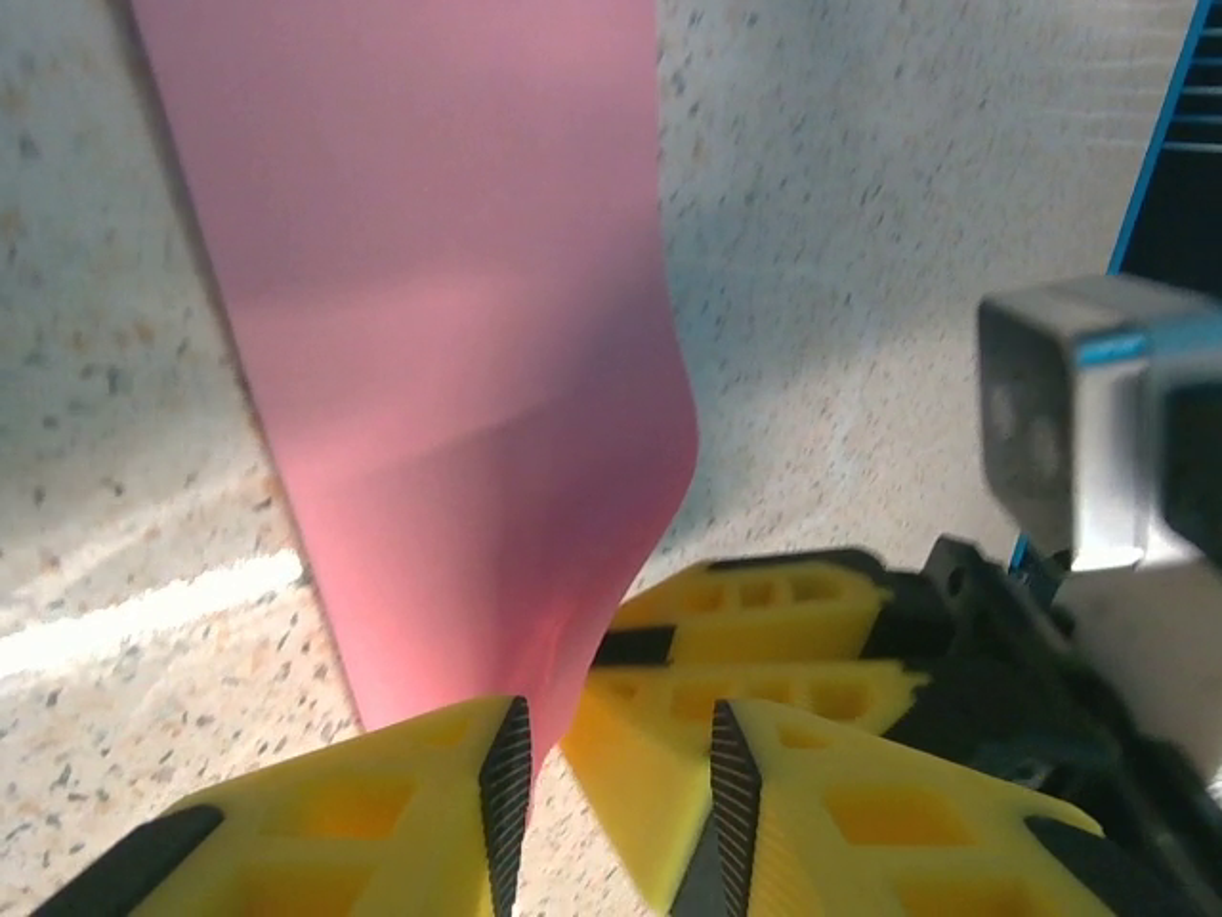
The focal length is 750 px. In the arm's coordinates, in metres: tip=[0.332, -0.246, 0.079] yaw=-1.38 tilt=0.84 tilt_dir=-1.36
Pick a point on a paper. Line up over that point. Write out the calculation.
Paper: pixel (440, 287)
Where the gripper would land: (349, 539)
Gap right in the image ≈ 0.024 m
Gap up in the image ≈ 0.041 m
Image right, in the arm's axes = (cos(yaw), sin(yaw)) = (cos(-1.38), sin(-1.38)) = (0.190, -0.982)
Image up, in the arm's axes = (-sin(yaw), cos(yaw)) = (0.982, 0.190)
Move = gap right × image right + gap up × image up = 0.024 × (0.190, -0.982) + 0.041 × (0.982, 0.190) = (0.045, -0.016) m
Goal = tip + move = (0.332, -0.246) + (0.045, -0.016) = (0.377, -0.262) m
Distance to move = √(0.045² + (-0.016)²) = 0.048 m
Lined up before moving (within 0.02 m)? 0.048 ≥ 0.02, so no
